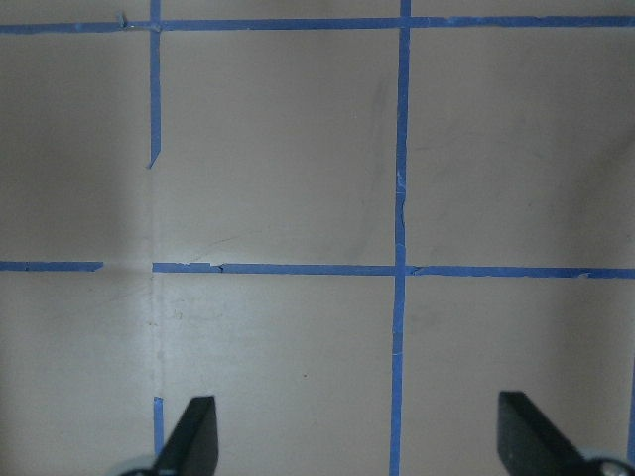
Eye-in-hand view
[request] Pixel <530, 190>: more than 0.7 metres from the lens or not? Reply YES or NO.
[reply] NO
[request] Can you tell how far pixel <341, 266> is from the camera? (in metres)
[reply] 0.461 metres
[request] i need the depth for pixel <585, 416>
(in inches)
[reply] 18.2 inches
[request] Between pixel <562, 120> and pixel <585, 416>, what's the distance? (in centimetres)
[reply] 29.5 centimetres
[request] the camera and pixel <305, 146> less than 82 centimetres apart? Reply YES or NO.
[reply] YES
